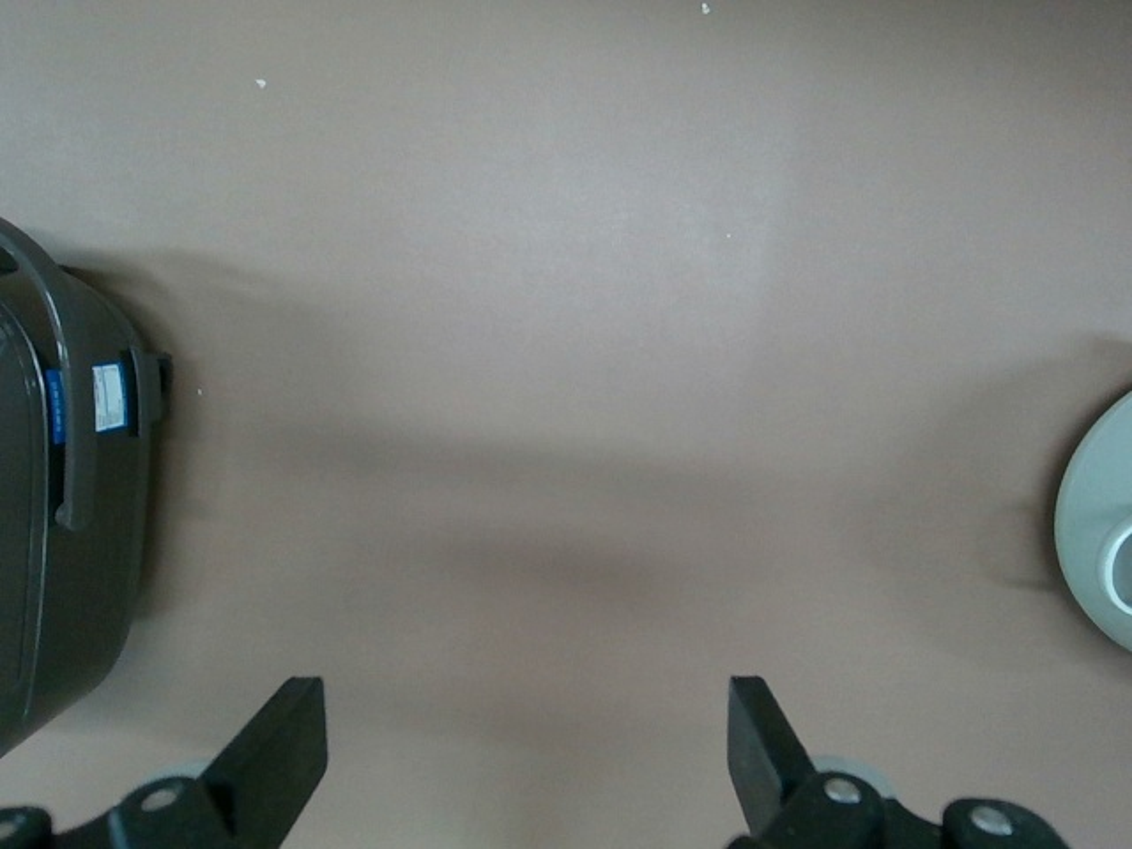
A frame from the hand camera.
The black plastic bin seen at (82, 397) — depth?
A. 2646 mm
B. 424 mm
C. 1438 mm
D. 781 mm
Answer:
B
